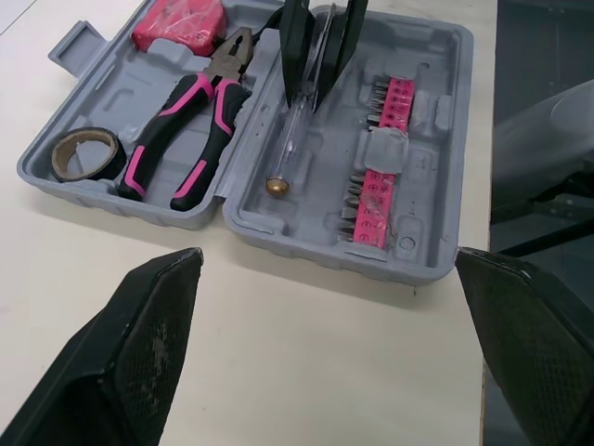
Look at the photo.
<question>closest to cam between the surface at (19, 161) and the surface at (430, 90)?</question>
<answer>the surface at (19, 161)</answer>
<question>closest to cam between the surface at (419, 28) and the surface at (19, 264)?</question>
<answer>the surface at (19, 264)</answer>
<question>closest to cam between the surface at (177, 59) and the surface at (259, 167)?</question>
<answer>the surface at (259, 167)</answer>
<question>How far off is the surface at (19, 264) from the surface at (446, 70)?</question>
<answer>11.6 in</answer>
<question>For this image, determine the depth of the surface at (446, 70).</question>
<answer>10.0 in</answer>
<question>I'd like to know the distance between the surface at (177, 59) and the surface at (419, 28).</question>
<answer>6.8 in</answer>
